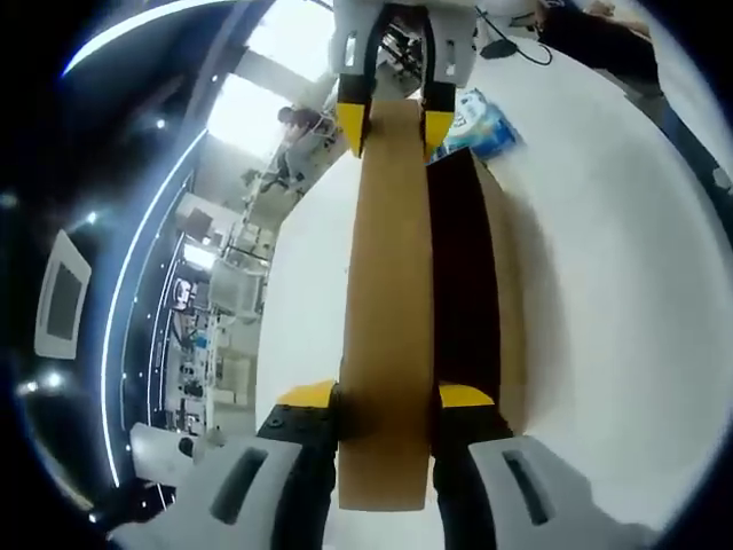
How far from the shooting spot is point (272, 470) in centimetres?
4.4

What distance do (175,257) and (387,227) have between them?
541.6cm

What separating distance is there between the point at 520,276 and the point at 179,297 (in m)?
3.058

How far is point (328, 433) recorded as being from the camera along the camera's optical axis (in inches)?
2.65

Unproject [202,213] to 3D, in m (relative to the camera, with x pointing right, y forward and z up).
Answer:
(-2.364, 2.497, 0.848)

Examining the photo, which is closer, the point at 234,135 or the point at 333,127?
the point at 333,127

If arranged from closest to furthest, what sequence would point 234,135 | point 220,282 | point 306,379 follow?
point 306,379, point 220,282, point 234,135

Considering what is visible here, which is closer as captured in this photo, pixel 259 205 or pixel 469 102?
pixel 469 102

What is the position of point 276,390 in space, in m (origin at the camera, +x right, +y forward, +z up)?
(-0.296, 0.596, -0.326)

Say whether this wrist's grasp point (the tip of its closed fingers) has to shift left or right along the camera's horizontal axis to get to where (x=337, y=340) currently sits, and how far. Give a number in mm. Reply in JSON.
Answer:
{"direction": "left", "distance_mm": 76}

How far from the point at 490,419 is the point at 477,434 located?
10mm

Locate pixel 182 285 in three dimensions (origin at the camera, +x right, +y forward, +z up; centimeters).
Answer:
(-228.6, 211.1, -10.1)

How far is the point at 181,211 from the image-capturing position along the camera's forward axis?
3.830 metres

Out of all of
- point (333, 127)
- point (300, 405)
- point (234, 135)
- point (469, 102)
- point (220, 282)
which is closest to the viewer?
point (300, 405)

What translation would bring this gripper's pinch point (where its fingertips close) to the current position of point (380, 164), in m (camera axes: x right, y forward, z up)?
(0.004, 0.016, 0.122)

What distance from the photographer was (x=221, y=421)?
6.322 ft

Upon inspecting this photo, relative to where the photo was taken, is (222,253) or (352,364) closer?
(352,364)

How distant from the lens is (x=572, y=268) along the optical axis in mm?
184

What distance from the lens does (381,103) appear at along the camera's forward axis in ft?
0.540

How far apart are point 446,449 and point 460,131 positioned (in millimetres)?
347

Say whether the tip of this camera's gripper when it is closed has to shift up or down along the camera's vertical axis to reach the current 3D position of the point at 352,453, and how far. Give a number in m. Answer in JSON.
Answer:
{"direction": "down", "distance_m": 0.027}

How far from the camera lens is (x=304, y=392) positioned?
0.094 metres

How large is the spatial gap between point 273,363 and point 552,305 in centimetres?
72.6

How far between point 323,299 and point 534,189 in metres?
0.453

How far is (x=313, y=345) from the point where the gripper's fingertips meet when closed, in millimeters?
414

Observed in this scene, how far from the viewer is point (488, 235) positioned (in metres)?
0.180

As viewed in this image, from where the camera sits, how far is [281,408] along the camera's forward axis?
0.259ft
